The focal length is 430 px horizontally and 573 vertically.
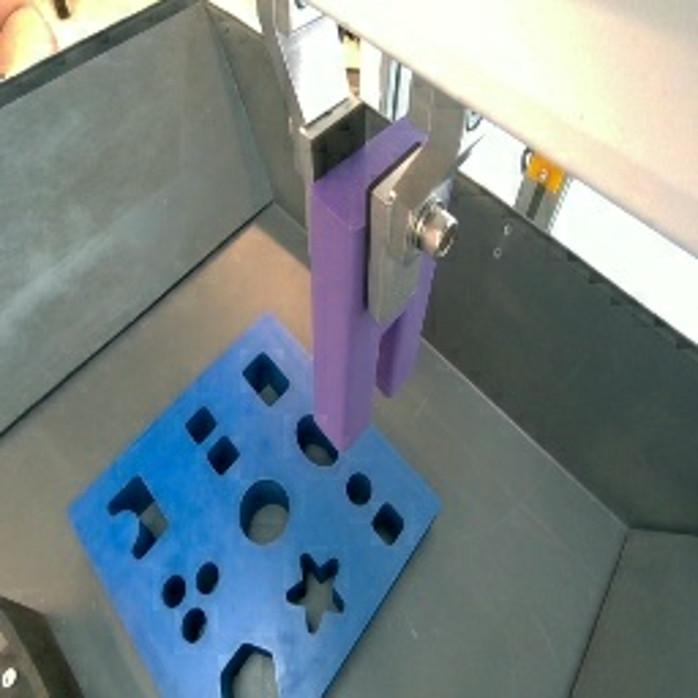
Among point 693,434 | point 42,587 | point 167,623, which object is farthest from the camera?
point 42,587

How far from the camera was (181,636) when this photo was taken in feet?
1.046

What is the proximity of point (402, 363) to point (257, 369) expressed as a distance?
26.0cm

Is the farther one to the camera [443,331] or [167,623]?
[443,331]

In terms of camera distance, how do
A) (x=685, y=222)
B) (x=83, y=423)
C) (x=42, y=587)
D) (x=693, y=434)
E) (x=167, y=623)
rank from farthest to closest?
(x=83, y=423) > (x=42, y=587) > (x=693, y=434) > (x=167, y=623) > (x=685, y=222)

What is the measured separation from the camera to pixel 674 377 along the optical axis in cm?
33.8

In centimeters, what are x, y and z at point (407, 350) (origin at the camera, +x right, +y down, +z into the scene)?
(3.1, 0.0, 20.1)

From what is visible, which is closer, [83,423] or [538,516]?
[538,516]

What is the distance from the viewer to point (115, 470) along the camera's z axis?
372mm

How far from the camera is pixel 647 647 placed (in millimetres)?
329

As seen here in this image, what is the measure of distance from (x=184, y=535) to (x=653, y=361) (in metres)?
0.401

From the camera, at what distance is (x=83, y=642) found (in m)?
0.359

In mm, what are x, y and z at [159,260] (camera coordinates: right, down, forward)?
(-219, -80, 510)

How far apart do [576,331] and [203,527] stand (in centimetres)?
35.1

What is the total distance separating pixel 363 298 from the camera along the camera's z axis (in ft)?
0.484

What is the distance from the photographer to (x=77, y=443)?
43.4 centimetres

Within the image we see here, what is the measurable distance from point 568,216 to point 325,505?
0.376m

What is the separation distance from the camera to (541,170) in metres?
0.410

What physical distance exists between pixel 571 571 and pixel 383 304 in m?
0.360

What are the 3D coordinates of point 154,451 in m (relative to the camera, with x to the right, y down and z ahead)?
(-0.168, 0.069, 0.380)

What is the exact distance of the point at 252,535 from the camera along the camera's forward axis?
39.1 cm

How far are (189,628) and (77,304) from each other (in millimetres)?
295

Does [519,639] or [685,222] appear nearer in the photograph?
[685,222]
